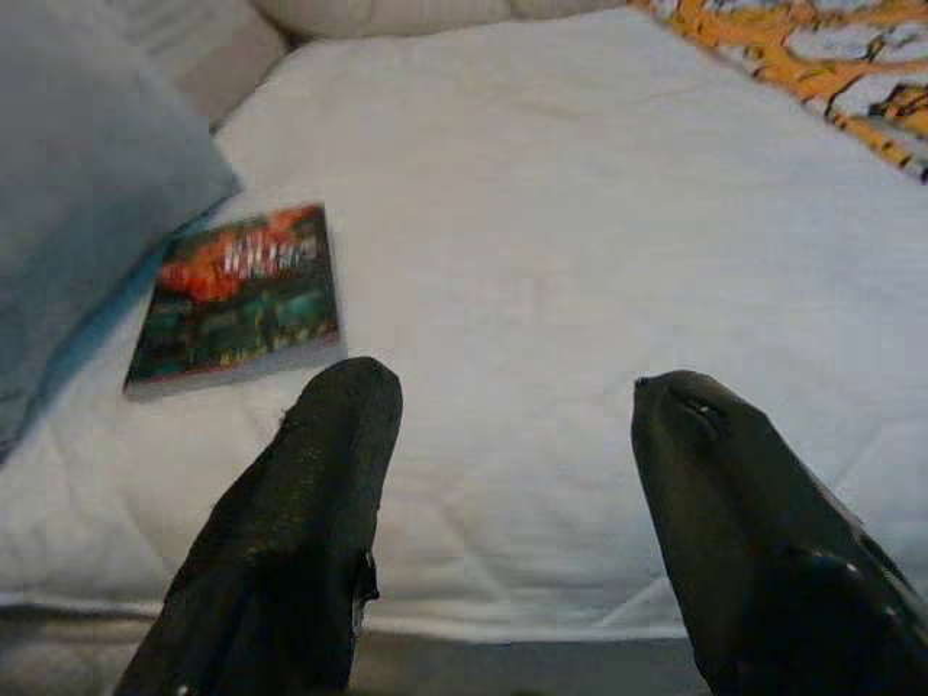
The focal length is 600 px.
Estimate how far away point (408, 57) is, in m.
0.981
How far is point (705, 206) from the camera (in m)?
0.529
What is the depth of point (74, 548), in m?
0.343
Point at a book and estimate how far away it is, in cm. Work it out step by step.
Location: (232, 295)
Edges: (143, 322), (332, 277)
Size in pixels = sqrt((332 - 143)^2 + (322 - 277)^2) = 194 px
True size ≈ 14.1 cm
Depth = focal length * true size / size in pixels = 600 * 14.1 / 194 = 43.6 cm
